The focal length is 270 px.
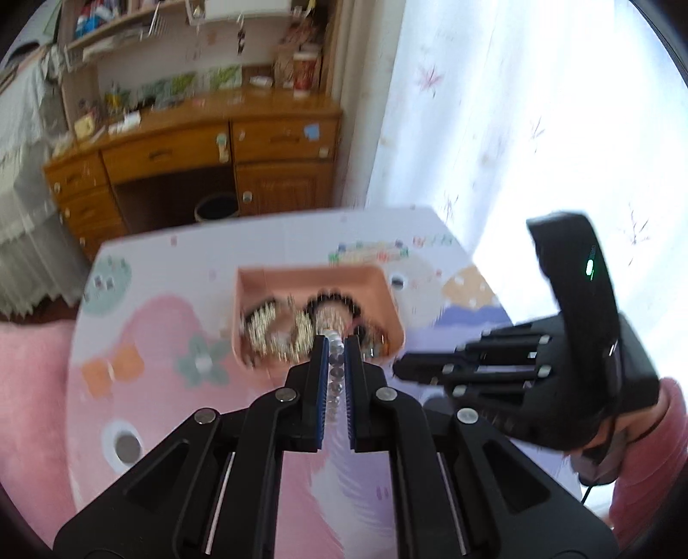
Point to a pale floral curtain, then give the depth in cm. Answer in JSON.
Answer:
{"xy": [515, 128], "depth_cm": 29.9}

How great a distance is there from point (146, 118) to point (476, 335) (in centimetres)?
126.8

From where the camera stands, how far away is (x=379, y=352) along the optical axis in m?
0.318

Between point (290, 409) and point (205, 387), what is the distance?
270 millimetres

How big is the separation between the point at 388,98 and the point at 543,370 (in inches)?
22.72

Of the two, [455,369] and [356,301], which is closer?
[455,369]

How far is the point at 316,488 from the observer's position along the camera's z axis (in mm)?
216

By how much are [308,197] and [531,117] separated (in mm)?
870

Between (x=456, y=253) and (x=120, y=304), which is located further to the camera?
(x=456, y=253)

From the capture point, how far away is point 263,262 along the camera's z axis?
0.413 metres

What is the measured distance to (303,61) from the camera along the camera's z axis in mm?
792

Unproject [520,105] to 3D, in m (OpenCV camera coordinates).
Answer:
(0.281, -0.256, 0.273)

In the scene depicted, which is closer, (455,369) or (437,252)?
(455,369)

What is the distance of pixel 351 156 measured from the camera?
0.821 metres

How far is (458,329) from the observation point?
372 mm

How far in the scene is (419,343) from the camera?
13.86 inches

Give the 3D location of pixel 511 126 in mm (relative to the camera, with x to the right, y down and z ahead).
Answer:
(275, -229, 305)

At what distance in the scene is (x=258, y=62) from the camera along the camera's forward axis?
97.6cm
